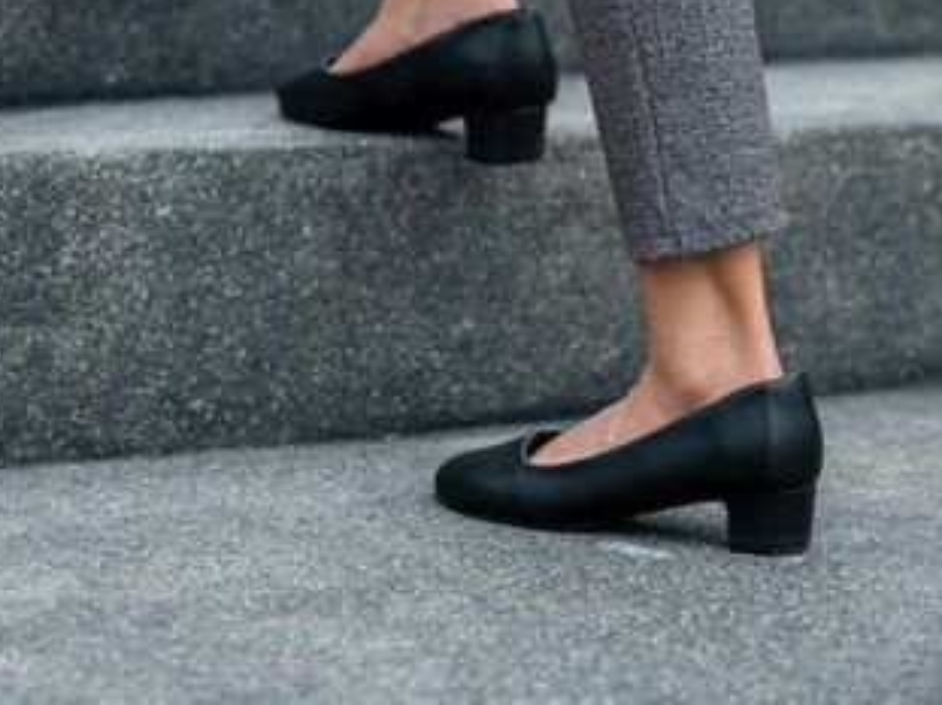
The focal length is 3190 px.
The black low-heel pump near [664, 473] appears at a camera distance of 194.9 cm.
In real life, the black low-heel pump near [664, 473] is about 23.5 cm long.
